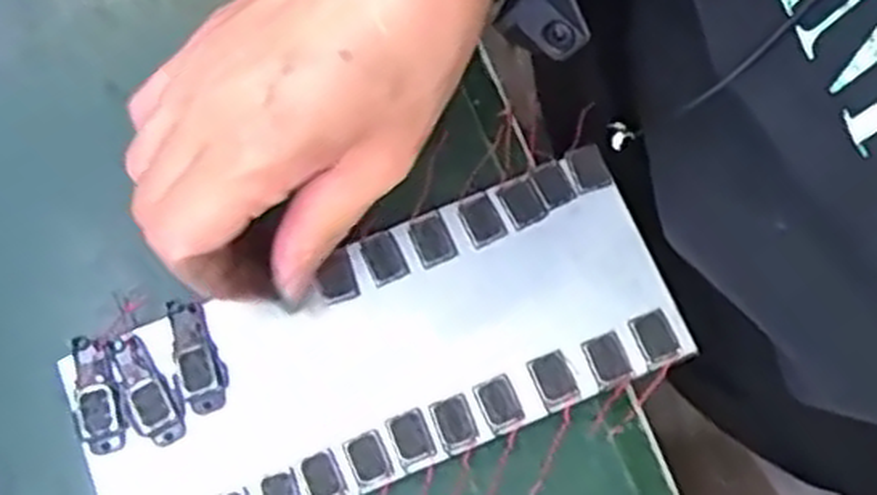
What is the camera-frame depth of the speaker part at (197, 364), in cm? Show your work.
Opposite edges: (182, 303), (210, 413)
Physical size across the view ≈ 3.8 cm
Size in pixels = √((210 - 182)² + (413 - 303)²) = 114 px
Focal length ≈ 930 px
Depth = focal length × physical size / size in pixels = 930 × 3.8 / 114 = 31.0 cm
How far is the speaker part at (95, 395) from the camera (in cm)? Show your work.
Opposite edges: (81, 336), (105, 454)
Physical size across the view ≈ 4.0 cm
Size in pixels = √((105 - 81)² + (454 - 336)²) = 120 px
Depth = focal length × physical size / size in pixels = 930 × 4.0 / 120 = 31.0 cm
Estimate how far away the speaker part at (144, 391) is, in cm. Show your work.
Opposite edges: (117, 340), (170, 444)
Physical size across the view ≈ 3.9 cm
Size in pixels = √((170 - 117)² + (444 - 340)²) = 117 px
Depth = focal length × physical size / size in pixels = 930 × 3.9 / 117 = 31.0 cm
